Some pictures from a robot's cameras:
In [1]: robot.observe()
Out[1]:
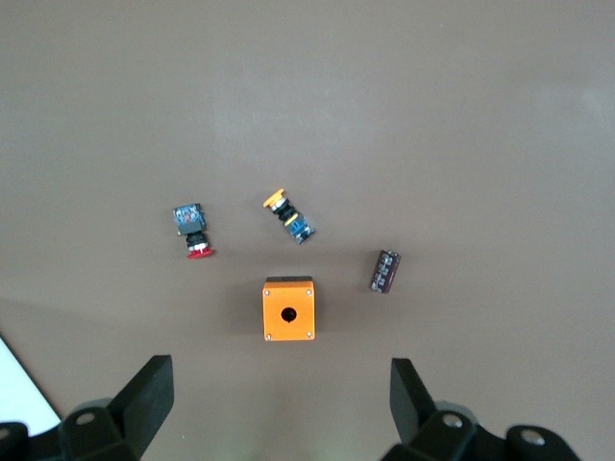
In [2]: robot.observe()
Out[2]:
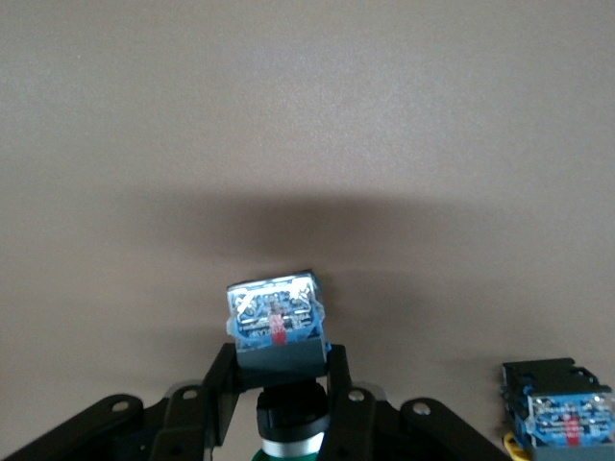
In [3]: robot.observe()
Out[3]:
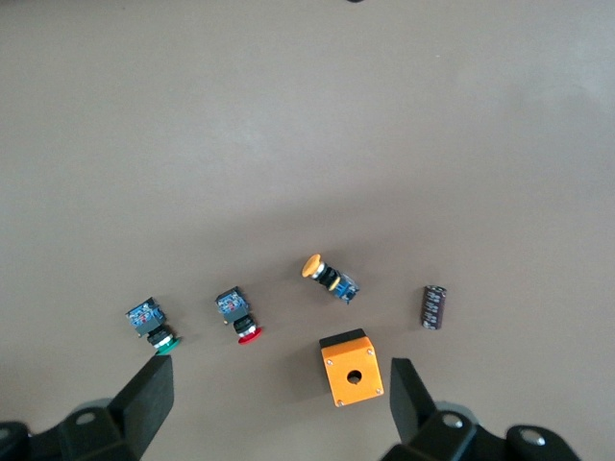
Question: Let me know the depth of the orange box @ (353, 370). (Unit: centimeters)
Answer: 53 cm

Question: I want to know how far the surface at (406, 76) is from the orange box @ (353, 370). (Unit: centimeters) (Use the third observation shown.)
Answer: 42 cm

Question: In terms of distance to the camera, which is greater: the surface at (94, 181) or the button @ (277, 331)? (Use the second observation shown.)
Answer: the surface at (94, 181)

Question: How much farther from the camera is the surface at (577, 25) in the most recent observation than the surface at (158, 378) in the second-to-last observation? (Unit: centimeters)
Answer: 33 cm

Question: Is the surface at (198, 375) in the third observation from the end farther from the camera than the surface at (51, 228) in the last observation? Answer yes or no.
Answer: yes

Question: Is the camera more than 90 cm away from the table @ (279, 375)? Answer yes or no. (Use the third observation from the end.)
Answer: no

